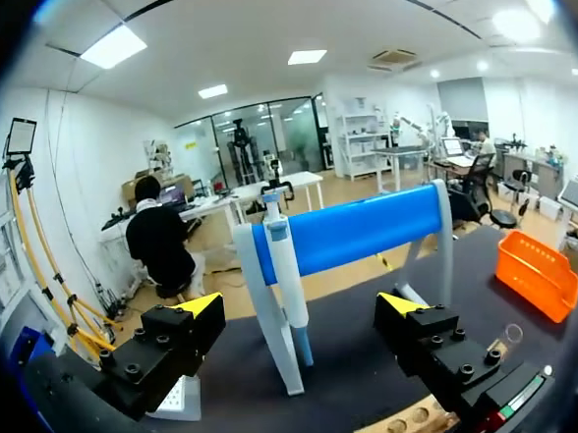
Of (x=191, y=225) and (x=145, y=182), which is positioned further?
(x=191, y=225)

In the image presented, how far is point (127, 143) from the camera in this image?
2.553 metres

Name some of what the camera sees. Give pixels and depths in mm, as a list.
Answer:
- white-and-blue pipette [280, 270]: 201 mm

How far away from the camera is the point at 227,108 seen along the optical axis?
16.259ft

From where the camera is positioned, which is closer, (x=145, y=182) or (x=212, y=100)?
(x=145, y=182)

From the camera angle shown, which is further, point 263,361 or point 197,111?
point 197,111

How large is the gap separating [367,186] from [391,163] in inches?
52.40

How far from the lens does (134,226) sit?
110.9cm

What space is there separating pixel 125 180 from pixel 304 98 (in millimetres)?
4830

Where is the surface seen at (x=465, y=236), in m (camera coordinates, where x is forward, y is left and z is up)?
(0.510, -0.585, -0.063)

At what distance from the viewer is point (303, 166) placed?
579.2 centimetres

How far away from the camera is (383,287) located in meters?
0.440

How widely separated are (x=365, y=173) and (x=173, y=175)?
4536 mm

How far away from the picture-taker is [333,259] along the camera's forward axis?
0.777 ft

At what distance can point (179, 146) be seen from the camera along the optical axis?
5071 mm

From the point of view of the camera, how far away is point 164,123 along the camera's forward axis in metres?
4.196

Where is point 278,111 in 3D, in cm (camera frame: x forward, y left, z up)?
(519.7, 30.5, 287.5)

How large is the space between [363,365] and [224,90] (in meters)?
5.017
